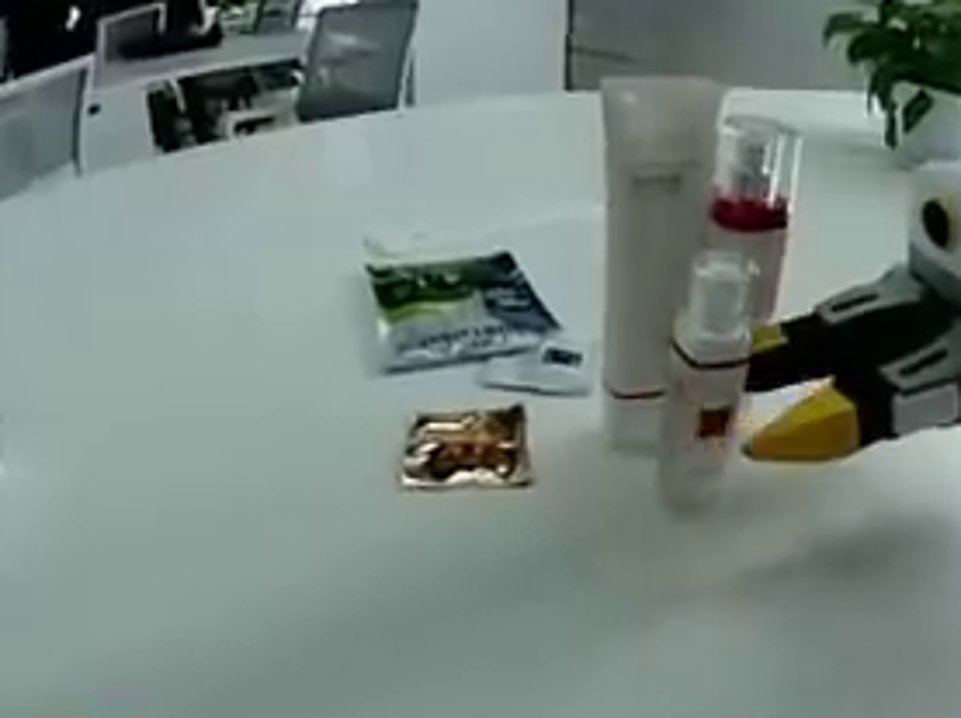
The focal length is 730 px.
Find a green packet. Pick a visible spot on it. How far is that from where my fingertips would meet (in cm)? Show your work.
Where the fingertips would meet: pixel (530, 704), depth ≈ 12.4 cm
Green packet: pixel (466, 310), depth ≈ 49.6 cm
Forward = object depth − fingertip depth = 49.6 − 12.4 = 37.2 cm
Right of the fingertips ≈ -5.1 cm
Down from the fingertips ≈ -12.7 cm
Distance = √(forward² + right² + down²) = √(37.2² + (-5.1)² + (-12.7)²) = 39.6 cm
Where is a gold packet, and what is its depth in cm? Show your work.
Position in the image: (456, 449)
Edge pixels: (407, 447), (525, 447)
Span in pixels = 525 − 407 = 118 px
Actual span ≈ 6.1 cm
Depth = focal length × actual span ÷ span in pixels = 730 × 6.1 ÷ 118 = 37.7 cm
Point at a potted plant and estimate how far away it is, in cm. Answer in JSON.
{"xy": [959, 67], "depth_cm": 82.9}
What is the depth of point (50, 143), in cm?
142.4
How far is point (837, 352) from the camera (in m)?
0.34
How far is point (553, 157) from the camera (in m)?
0.85
